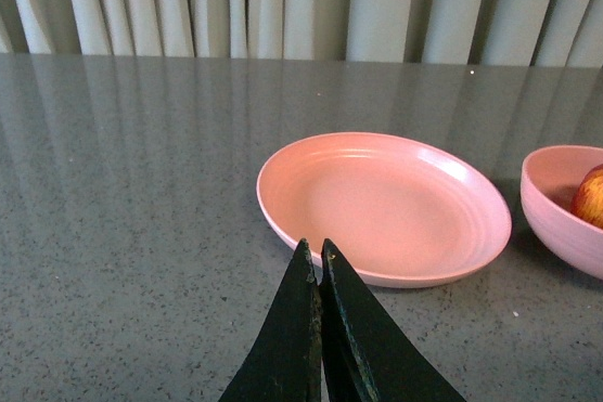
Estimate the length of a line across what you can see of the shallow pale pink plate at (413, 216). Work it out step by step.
Real size ≈ 18.8 cm
Edges: (262, 169), (502, 248)
Size in pixels = √((502 − 262)² + (248 − 169)²) = 253 px
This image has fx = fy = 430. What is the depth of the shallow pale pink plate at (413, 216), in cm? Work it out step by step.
Distance from the camera = focal length × real size ÷ size in pixels = 430 × 18.8 ÷ 253 = 32.0 cm
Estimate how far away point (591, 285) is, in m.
0.296
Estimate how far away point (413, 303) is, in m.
0.279
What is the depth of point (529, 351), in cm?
25.0
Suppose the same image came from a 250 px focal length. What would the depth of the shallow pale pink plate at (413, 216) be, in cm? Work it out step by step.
Distance from the camera = focal length × real size ÷ size in pixels = 250 × 18.8 ÷ 253 = 18.6 cm
